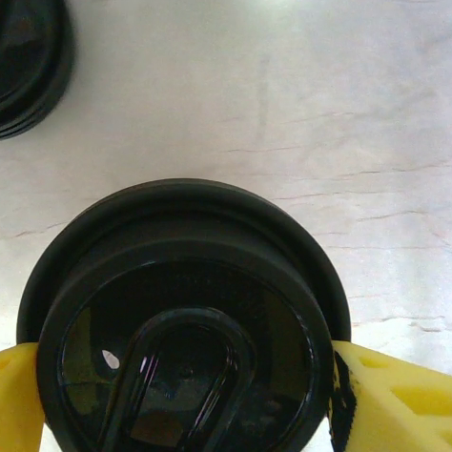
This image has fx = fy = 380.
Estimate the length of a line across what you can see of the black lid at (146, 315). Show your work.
Real size ≈ 8.6 cm
Endpoints: (20, 315), (348, 315)
Apparent size = 348 - 20 = 328 px
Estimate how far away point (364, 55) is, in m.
0.192
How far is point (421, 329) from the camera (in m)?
0.231
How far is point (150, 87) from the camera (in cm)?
19.1
